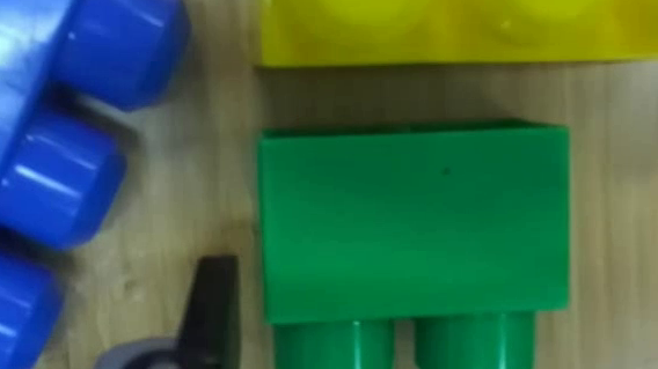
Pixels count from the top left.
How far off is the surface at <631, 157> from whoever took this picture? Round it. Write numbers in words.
twenty centimetres
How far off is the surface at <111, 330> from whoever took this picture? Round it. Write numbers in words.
twenty centimetres
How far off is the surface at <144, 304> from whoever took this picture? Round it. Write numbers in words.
twenty centimetres
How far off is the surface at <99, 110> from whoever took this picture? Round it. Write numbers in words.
nineteen centimetres
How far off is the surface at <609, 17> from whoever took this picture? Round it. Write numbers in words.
fifteen centimetres
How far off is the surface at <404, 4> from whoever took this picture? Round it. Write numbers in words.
fourteen centimetres
